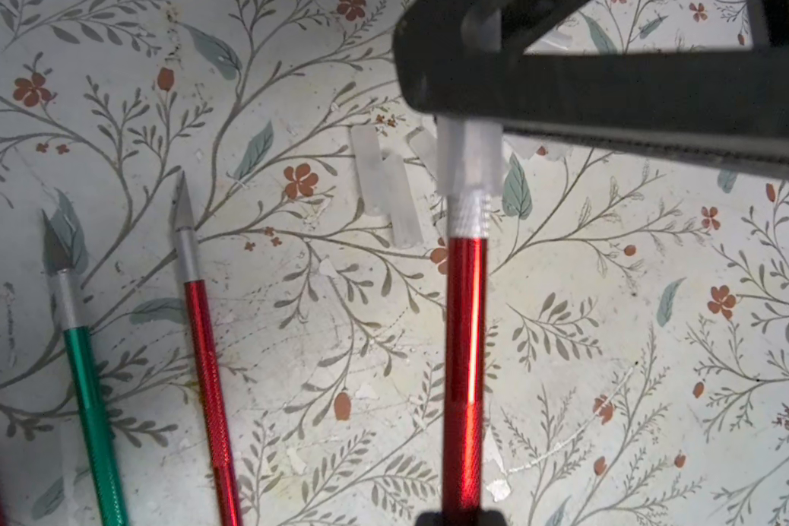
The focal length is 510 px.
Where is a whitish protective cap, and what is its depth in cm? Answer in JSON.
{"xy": [468, 138], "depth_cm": 8.9}
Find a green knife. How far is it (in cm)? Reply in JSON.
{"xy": [58, 258], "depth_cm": 19.3}
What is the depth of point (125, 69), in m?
0.215
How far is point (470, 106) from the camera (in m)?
0.080
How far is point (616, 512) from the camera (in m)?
0.244
